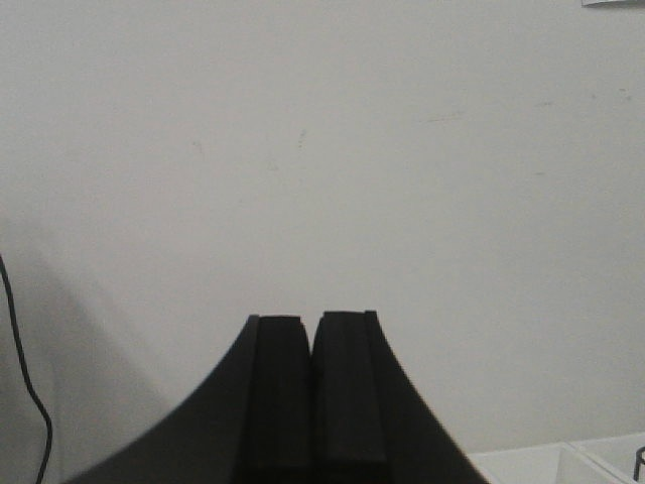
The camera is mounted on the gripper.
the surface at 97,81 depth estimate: 81 centimetres
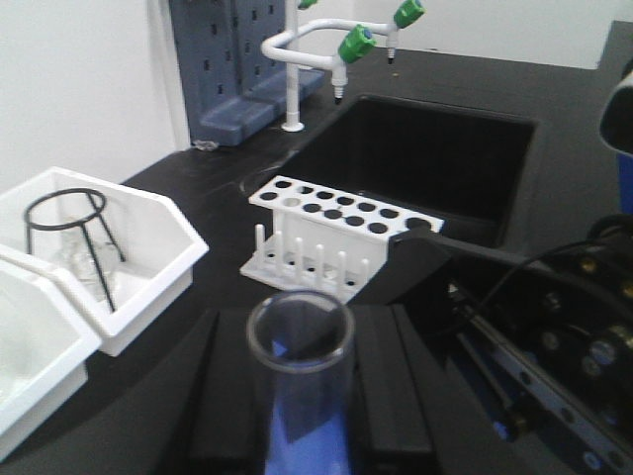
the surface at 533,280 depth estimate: 20 centimetres
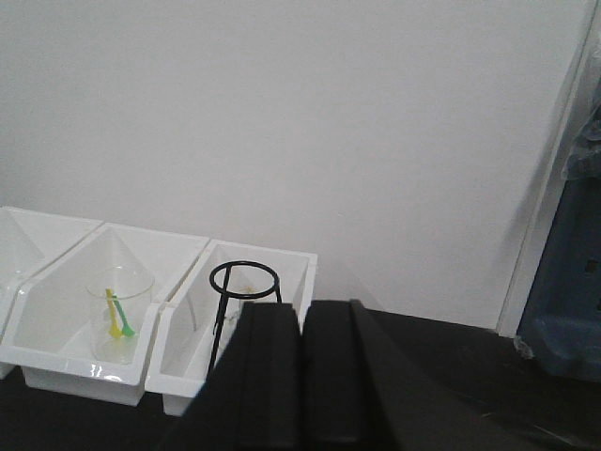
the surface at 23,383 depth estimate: 53 centimetres
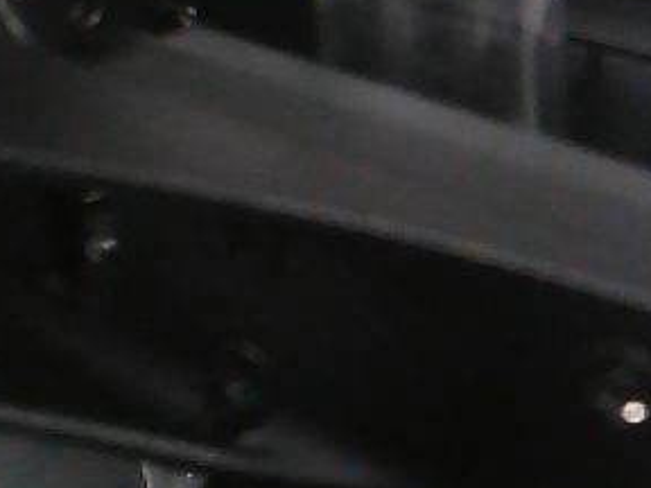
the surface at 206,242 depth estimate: 7 centimetres
